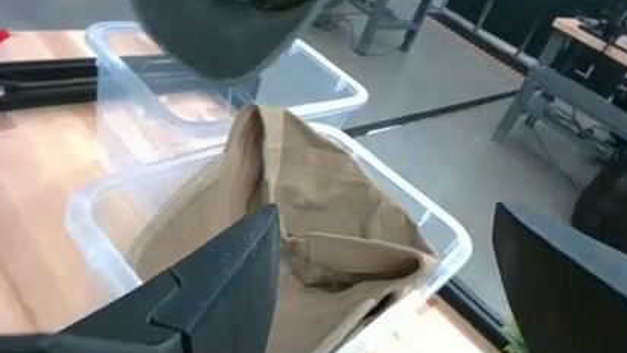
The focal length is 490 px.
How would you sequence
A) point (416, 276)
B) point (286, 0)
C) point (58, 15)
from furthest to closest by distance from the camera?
point (58, 15) > point (286, 0) > point (416, 276)

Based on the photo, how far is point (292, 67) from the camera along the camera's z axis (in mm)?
624

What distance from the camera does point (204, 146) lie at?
408 mm

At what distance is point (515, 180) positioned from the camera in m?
2.81

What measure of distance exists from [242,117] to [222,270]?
0.30 meters

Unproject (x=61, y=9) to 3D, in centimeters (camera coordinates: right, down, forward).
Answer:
(-132.1, -88.0, 265.5)

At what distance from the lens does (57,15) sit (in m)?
2.58

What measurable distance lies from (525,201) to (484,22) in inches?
106.59

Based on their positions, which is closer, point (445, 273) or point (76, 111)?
point (445, 273)

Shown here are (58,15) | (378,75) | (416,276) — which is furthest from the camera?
(378,75)

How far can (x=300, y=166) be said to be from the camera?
0.42 metres

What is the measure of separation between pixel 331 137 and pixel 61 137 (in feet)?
1.03

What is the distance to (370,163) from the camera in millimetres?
445

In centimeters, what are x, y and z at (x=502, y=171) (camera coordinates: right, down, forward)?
(111.8, -3.2, 285.4)

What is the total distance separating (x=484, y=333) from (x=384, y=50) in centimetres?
351.6

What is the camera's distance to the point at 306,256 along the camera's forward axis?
1.260ft

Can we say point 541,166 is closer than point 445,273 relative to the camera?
No

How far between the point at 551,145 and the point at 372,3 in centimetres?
162.1

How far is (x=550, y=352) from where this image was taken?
83 mm

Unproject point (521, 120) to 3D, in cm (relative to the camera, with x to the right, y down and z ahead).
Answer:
(148.1, -39.5, 341.7)

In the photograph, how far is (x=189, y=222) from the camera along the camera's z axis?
1.195ft

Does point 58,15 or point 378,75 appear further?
point 378,75

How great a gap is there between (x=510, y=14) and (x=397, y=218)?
4.78 meters
